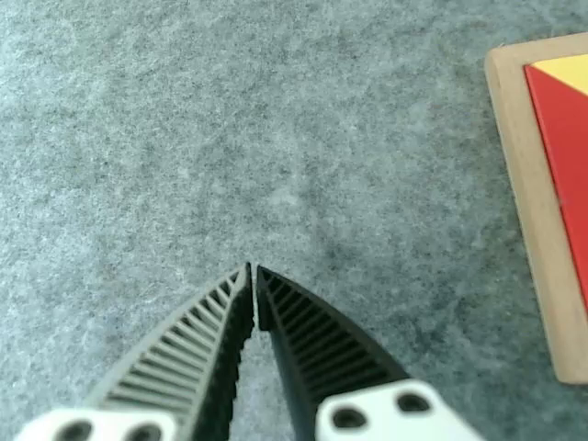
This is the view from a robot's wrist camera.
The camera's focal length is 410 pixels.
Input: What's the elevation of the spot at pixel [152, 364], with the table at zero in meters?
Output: 0.052 m
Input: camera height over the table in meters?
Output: 0.139 m
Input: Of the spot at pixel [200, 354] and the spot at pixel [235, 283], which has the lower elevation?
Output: the spot at pixel [235, 283]
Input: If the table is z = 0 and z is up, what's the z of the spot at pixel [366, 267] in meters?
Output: 0.000 m
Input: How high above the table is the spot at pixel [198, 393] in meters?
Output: 0.057 m
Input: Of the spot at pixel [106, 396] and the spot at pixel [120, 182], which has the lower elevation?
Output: the spot at pixel [120, 182]
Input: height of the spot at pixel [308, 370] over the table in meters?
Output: 0.048 m
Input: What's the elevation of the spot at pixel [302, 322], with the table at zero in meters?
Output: 0.036 m
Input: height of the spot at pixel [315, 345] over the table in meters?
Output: 0.043 m
